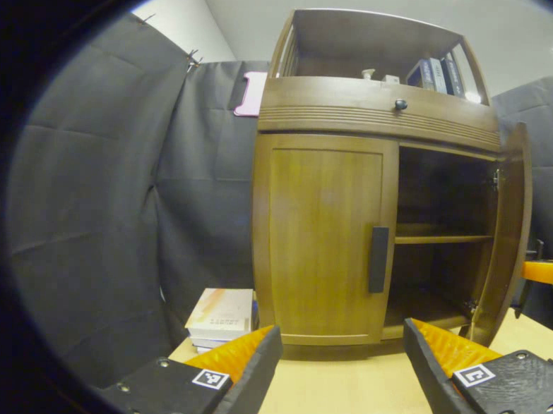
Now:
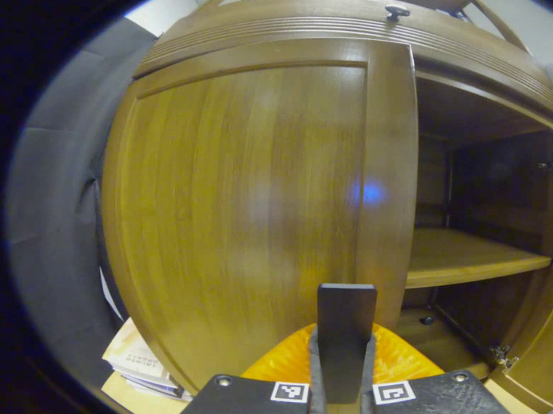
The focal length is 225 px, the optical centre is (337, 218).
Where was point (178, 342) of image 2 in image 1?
[288, 280]
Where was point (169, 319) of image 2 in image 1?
[287, 265]
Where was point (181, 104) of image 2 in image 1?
[305, 161]
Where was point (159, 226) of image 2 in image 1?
[296, 216]
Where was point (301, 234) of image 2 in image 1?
[363, 219]
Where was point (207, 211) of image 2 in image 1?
[324, 210]
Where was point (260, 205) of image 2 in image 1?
[347, 208]
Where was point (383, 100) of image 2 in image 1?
[392, 168]
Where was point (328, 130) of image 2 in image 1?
[372, 180]
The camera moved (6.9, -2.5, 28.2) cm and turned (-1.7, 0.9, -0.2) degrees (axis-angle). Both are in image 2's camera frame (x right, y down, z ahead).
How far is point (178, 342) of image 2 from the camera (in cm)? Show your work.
Match in image 1: (288, 280)
Lens distortion: too large to triangulate
Depth ≈ 16.9 cm
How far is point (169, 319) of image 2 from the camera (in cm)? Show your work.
Match in image 1: (287, 265)
Lens distortion: too large to triangulate
Depth ≈ 16.6 cm
